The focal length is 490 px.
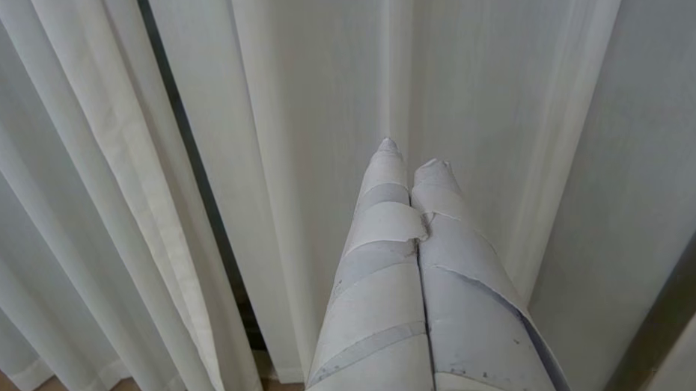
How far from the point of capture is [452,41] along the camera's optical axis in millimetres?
605

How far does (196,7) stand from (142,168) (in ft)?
0.787

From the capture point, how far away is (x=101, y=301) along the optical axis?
92.6 cm

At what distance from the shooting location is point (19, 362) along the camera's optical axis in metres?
1.178

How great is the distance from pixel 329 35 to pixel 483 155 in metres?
0.279

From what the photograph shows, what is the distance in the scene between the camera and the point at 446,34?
0.600 m

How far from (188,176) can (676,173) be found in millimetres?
716

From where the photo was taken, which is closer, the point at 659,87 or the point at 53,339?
the point at 659,87

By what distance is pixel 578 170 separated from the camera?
71.3cm

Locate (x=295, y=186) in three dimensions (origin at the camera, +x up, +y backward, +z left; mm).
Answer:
(12, -720, 77)

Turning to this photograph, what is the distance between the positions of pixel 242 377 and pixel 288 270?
43.6 centimetres

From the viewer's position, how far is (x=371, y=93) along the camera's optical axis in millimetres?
651

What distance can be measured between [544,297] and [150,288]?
728mm

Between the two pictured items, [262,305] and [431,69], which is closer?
[431,69]

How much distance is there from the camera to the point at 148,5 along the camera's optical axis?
653 millimetres

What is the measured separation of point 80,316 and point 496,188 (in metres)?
0.908

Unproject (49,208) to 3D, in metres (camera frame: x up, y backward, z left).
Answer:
(-0.022, -0.793, 0.484)

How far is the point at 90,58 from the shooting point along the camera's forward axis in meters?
0.595

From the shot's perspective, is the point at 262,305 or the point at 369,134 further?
the point at 262,305

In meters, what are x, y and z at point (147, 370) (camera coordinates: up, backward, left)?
(-0.397, -1.083, 0.454)

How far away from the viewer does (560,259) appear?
832 millimetres
